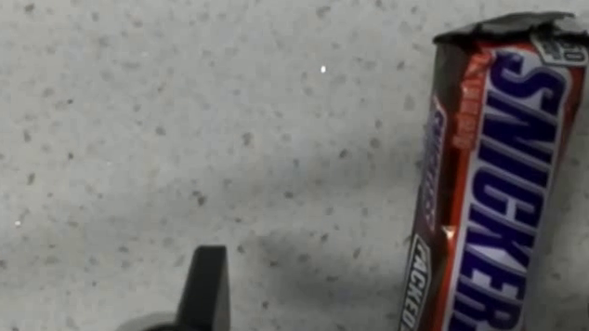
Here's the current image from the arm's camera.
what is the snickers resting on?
it's on a light grey speckled surface.
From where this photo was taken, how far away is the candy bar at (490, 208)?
Its depth is about 15.4 cm.
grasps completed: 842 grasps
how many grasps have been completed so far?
842 grasps have been completed.
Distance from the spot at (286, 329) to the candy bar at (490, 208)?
Close to 6.8 cm.
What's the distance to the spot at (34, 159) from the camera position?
17.5 cm, roughly.
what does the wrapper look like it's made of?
it looks like thin, shiny plastic film.
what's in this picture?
a snickers bar in its wrapper lies on a pale speckled surface, with part of a dark gripper showing at the bottom edge.
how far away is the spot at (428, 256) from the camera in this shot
Estimated at 16.9 cm.
